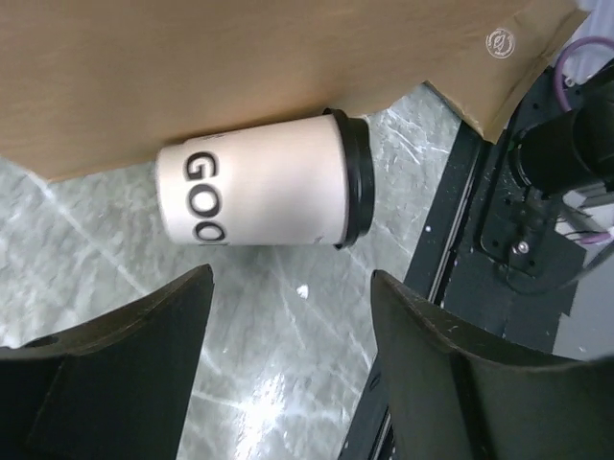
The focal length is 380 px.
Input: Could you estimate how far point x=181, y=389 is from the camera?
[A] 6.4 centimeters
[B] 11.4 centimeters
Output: [B]
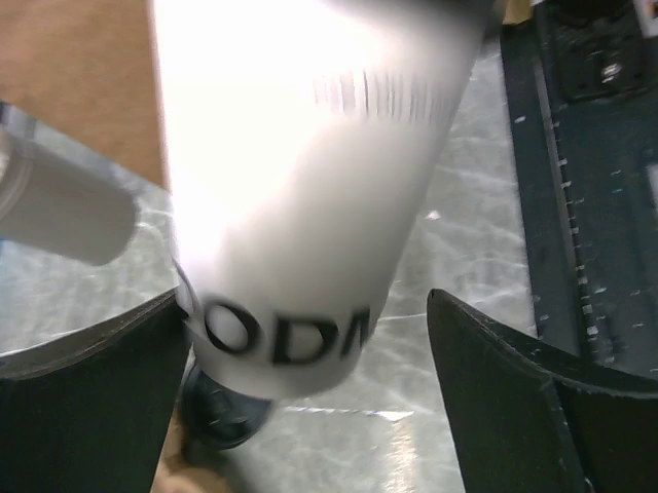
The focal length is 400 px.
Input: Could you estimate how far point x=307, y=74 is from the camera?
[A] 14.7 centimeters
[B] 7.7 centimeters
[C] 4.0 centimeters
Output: [B]
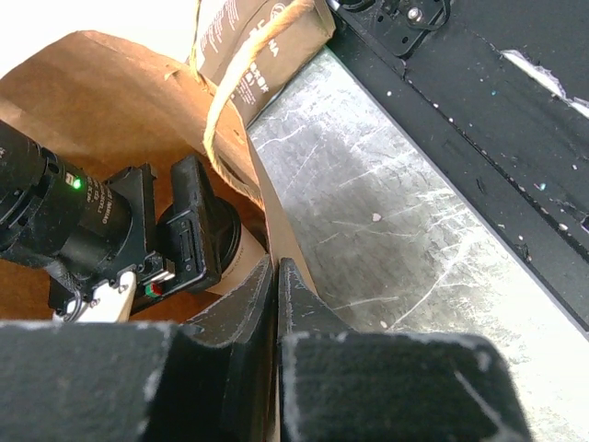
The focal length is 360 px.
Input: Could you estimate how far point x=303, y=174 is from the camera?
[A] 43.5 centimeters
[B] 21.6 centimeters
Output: [A]
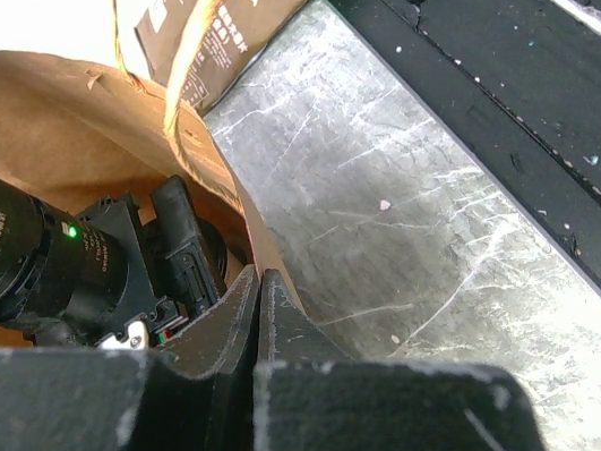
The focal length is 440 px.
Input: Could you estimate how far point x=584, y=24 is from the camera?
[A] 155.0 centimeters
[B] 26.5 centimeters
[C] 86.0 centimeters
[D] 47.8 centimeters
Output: [B]
